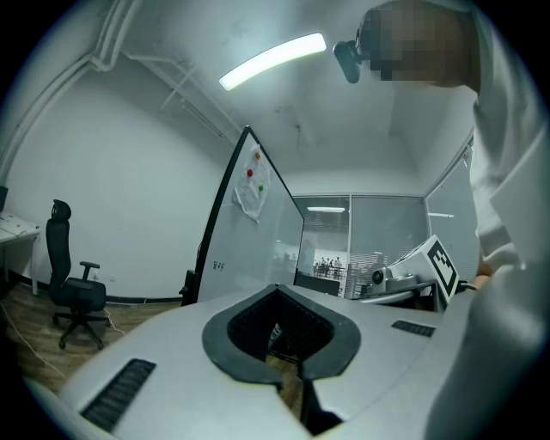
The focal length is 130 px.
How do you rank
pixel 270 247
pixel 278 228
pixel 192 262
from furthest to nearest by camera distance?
pixel 192 262, pixel 278 228, pixel 270 247

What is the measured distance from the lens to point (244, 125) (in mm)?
2381

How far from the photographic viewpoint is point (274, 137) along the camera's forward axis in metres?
2.595

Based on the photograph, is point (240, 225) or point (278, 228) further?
point (278, 228)

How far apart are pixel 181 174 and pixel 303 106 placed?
2.393 m

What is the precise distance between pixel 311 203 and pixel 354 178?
0.888m

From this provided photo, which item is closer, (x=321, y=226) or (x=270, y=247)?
(x=270, y=247)

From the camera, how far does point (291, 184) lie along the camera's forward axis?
251.5 cm

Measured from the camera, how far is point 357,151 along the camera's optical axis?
208.2 cm

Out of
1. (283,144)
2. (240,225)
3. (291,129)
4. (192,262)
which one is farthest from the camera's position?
(283,144)

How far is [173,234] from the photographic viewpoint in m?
1.733

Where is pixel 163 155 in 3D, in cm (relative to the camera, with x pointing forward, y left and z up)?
(152.0, 172.0, 102.1)

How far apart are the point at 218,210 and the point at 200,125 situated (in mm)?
2776

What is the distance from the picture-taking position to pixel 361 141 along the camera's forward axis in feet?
6.879

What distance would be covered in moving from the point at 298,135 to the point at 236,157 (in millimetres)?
2623

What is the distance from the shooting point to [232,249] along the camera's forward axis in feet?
1.488

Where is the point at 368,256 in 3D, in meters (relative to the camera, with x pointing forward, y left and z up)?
(1.582, -1.338, -0.513)

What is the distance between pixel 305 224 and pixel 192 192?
6.736 feet

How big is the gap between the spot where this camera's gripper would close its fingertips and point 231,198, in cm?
38.4

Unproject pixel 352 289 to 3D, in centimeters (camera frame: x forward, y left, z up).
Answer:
(153.6, -110.0, -96.6)

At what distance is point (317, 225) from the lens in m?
2.066

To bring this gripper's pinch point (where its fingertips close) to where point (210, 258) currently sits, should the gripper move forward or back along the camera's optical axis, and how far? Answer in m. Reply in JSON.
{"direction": "forward", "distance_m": 0.257}

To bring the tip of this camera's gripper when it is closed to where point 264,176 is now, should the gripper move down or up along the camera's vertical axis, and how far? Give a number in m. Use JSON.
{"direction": "up", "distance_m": 0.271}

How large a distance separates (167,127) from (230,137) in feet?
4.419

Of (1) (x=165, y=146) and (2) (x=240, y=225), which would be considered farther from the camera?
(1) (x=165, y=146)

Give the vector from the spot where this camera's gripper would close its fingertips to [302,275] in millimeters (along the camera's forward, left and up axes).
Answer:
(1800, -436, -804)

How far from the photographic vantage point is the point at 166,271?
1.598 meters
